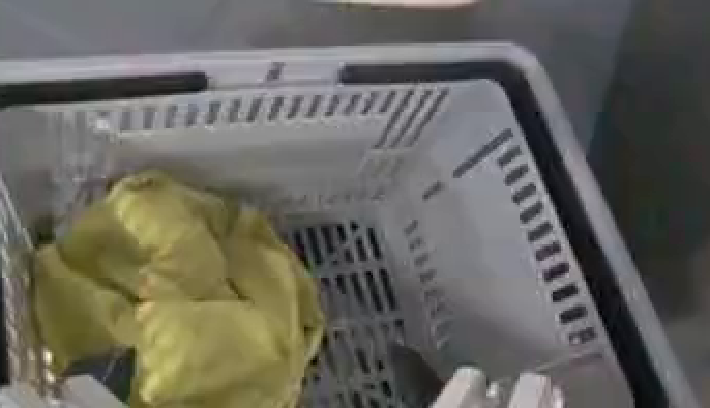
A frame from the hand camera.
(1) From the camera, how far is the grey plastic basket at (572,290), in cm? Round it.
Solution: roughly 54 cm
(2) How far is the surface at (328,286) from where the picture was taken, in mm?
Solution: roughly 674 mm
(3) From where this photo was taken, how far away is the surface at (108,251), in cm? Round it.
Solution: roughly 52 cm
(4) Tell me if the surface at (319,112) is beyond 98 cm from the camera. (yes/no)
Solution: no
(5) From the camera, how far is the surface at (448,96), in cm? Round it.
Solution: roughly 60 cm
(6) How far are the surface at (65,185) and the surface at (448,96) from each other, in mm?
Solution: roughly 324 mm
